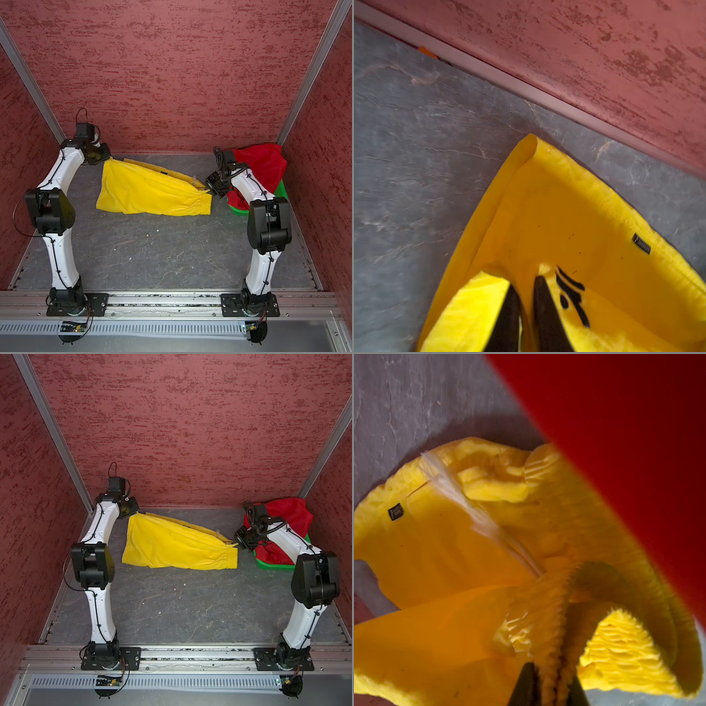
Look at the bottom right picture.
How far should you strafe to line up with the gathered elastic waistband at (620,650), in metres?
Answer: Should be 0.051 meters right.
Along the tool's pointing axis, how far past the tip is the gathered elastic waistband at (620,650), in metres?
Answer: 0.041 meters or so.
